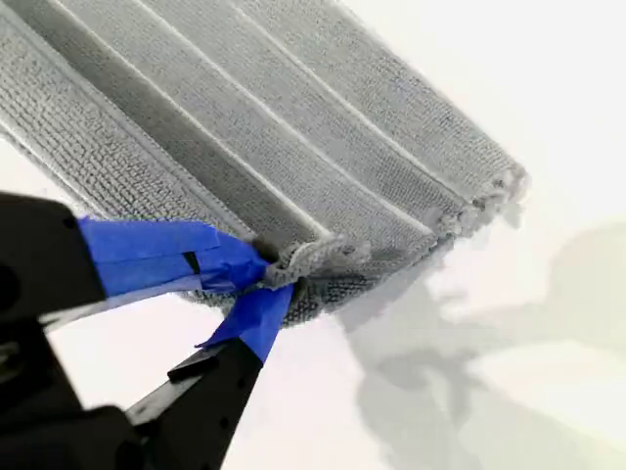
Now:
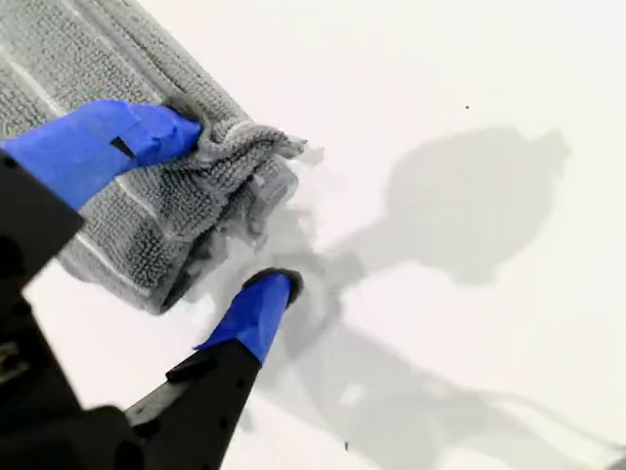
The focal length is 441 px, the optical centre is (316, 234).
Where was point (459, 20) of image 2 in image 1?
out of view
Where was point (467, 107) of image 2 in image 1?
out of view
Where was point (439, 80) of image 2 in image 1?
out of view
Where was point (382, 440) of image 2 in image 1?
out of view
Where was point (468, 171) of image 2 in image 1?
out of view
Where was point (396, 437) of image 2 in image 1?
out of view
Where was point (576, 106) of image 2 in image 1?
out of view
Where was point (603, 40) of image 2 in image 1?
out of view
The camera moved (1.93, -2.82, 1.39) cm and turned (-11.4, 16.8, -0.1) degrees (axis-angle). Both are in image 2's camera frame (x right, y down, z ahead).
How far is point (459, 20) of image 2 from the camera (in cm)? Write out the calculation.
Same point in image 1: out of view, so can't triangulate
Estimated depth ≈ 12.9 cm
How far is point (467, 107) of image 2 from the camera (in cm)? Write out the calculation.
Same point in image 1: out of view, so can't triangulate
Estimated depth ≈ 14.1 cm
